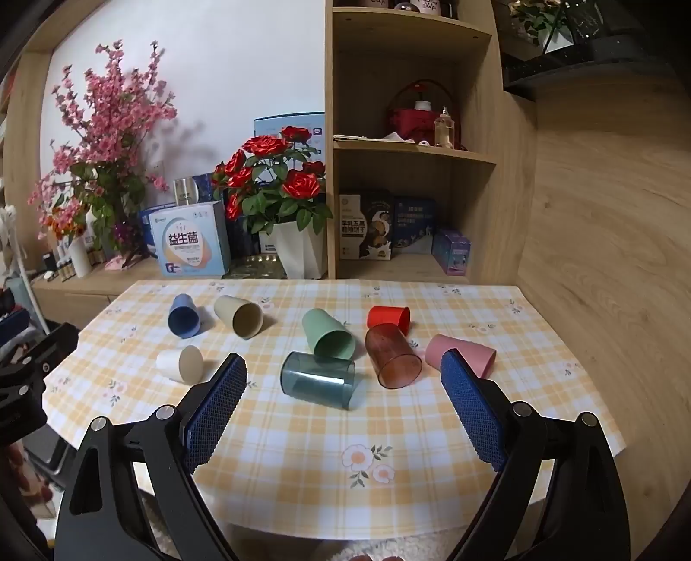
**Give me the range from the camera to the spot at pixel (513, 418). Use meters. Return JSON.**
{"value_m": 0.062}

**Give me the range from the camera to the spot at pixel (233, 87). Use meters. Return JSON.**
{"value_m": 0.750}

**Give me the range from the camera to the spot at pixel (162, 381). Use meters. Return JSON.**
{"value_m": 0.365}

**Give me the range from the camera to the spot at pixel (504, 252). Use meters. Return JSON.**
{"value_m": 0.635}

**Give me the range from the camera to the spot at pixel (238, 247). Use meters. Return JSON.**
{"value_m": 0.894}

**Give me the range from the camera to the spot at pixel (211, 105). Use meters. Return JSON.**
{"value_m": 0.780}

